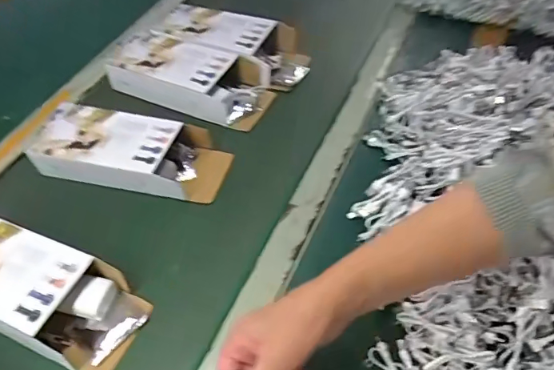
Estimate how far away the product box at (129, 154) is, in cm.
61.1
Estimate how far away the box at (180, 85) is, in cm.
70.7
